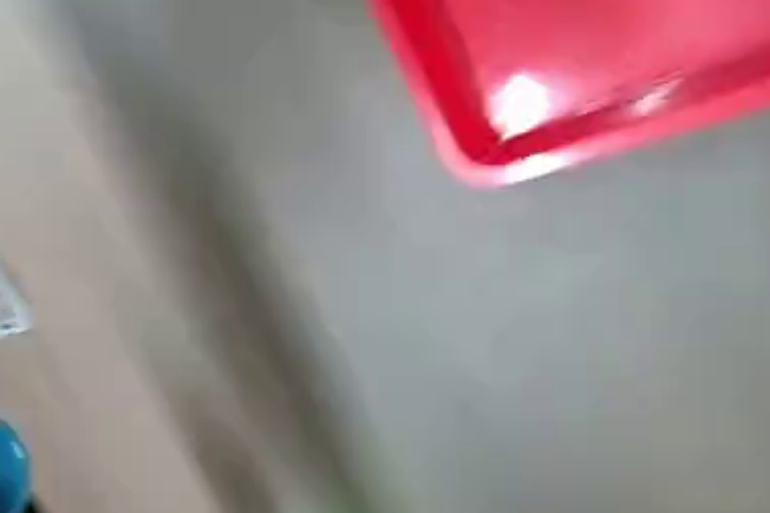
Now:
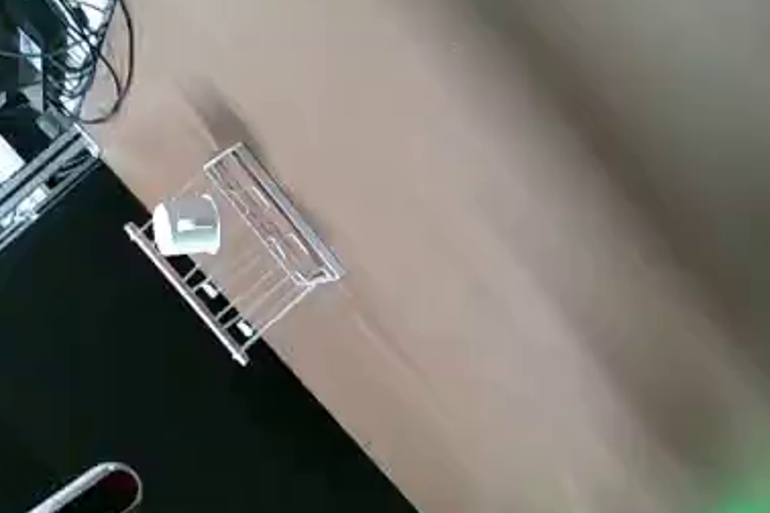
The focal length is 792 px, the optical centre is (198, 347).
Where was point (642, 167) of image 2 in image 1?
[224, 267]
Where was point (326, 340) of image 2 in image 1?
[12, 389]
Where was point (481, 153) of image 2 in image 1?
[131, 240]
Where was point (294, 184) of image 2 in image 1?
out of view
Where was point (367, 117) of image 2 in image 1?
[56, 196]
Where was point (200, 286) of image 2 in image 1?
out of view
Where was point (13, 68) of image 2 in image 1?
out of view
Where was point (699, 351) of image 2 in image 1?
[259, 409]
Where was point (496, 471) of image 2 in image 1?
out of view
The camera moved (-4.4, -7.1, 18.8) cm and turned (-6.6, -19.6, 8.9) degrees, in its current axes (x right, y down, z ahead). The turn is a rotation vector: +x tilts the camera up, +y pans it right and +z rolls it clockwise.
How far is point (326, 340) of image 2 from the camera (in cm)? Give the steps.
In image 1: (12, 389)
Lens distortion: small
Without the rotation = (12, 389) rotated by (6.6, 19.6, -8.9) degrees = (287, 304)
Parallax in x = 287 - 326 = -39 px
Pixels from centre = 287 - 198 = 89 px
Depth = (focal length · move right - pixels from centre · move ahead) / parallax = (792 · (-4.4) - 89 · 18.8) / (-39) = (-3484.8 - 1673.2) / (-39) = -5158 / (-39) = 132.3 cm
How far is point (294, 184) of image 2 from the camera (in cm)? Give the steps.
In image 1: out of view, so can't triangulate
Depth by eye ≈ 100.3 cm
